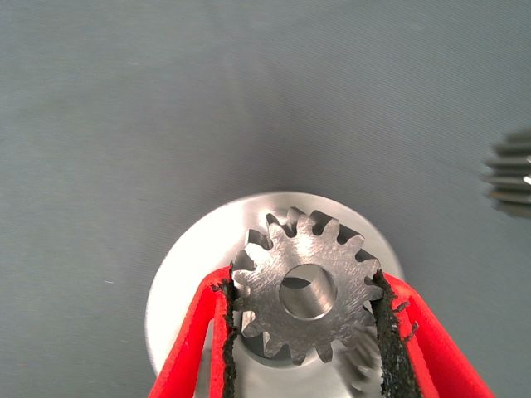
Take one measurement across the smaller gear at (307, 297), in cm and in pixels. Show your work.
True span ≈ 3.8 cm
Opposite edges: (300, 211), (312, 347)
Span in pixels = √((312 − 300)² + (347 − 211)²) = 137 px
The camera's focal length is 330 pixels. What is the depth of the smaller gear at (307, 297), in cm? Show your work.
Distance = focal length × true span / span in pixels = 330 × 3.8 / 137 = 9.2 cm
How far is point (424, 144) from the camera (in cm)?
18.2
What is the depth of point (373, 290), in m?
0.088
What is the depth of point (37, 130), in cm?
14.9
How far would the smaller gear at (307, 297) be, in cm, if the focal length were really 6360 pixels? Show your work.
Distance = focal length × true span / span in pixels = 6360 × 3.8 / 137 = 176.4 cm
